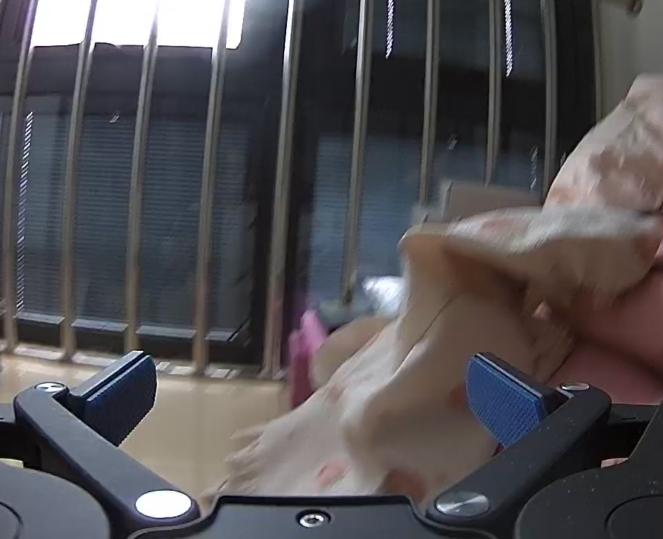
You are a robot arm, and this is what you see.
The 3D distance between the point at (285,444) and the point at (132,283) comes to 513 mm.
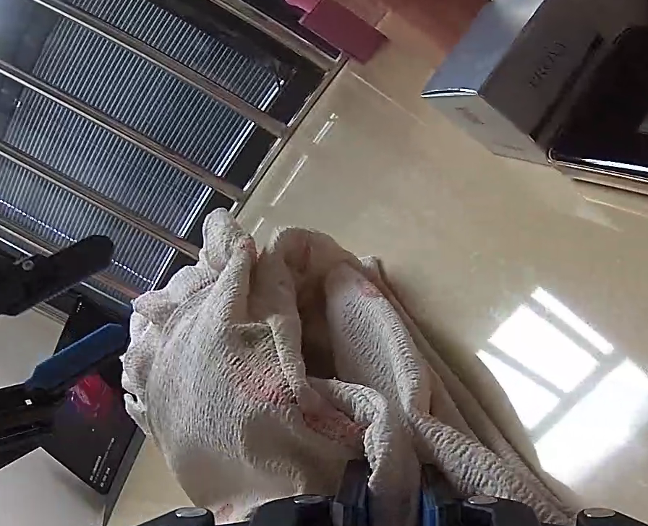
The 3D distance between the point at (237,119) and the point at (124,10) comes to 271 mm.
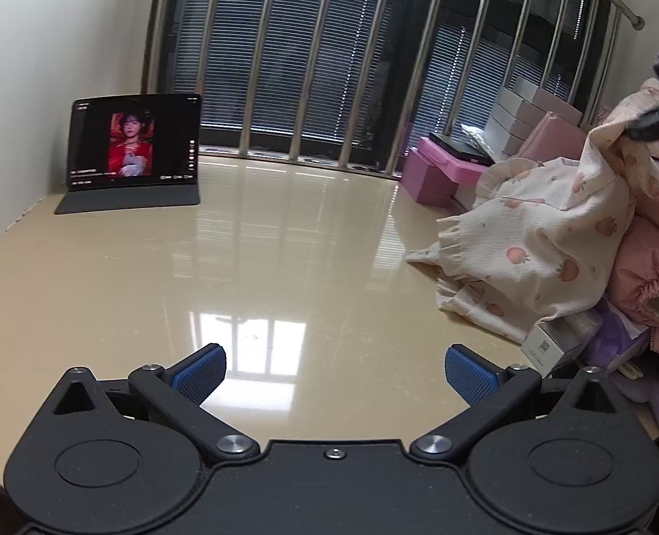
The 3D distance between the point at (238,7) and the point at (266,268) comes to 658 mm.
